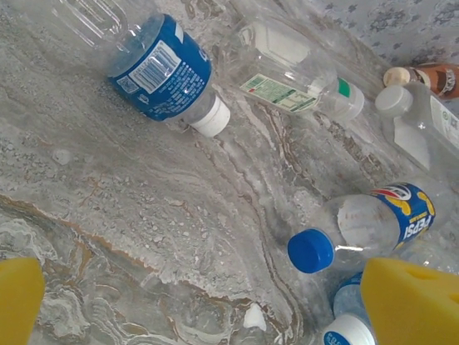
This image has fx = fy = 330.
> From the camera's view, which of the two is not the rightmost: the Pepsi bottle at (388,220) or the blue-label bottle at (160,70)?
the blue-label bottle
> After turning the image 90 degrees counterclockwise, is the Pepsi bottle at (388,220) below or above the blue-label bottle at (160,70)?
above
> Printing this photo line by line beginning at the top, would the Pepsi bottle at (388,220) start printing earlier than the blue-label bottle at (160,70)?
no
> If the picture loses rows of pixels from its top, does the blue-label bottle at (160,70) outlast the Pepsi bottle at (388,220)?
no
